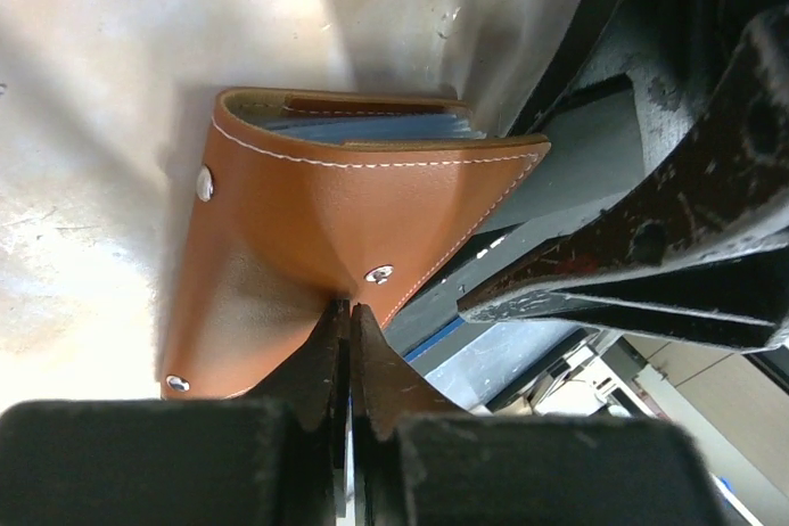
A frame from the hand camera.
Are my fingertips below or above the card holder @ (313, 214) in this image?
Below.

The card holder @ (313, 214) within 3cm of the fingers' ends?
No.

